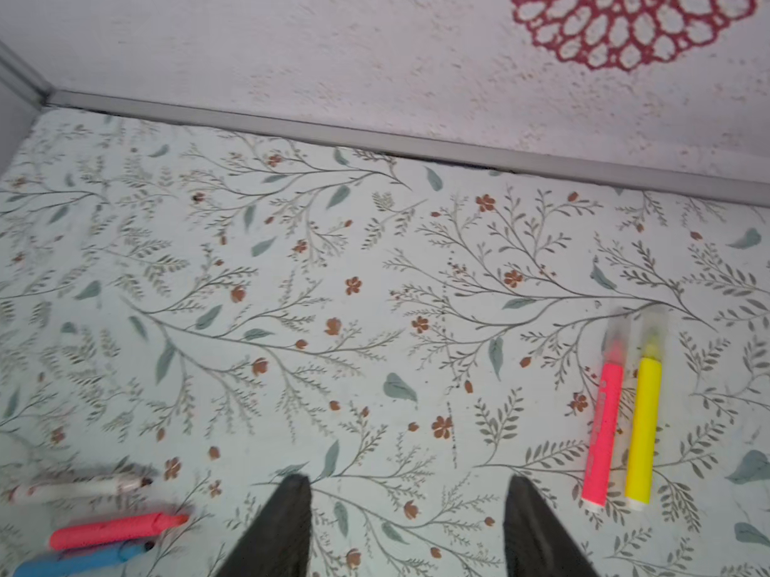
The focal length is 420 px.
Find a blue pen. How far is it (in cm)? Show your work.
Location: (50, 566)
Edges: (13, 575), (154, 544)
Apparent size = sqrt((154 - 13)^2 + (575 - 544)^2) = 144 px
True size: about 11.9 cm
Distance = focal length * true size / apparent size = 420 * 11.9 / 144 = 34.7 cm
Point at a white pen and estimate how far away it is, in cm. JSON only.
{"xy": [116, 483], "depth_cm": 35.1}
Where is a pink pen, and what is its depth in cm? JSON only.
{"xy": [596, 475], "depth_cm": 29.6}
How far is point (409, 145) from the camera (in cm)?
45.1
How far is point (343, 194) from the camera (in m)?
0.435
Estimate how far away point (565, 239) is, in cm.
37.6
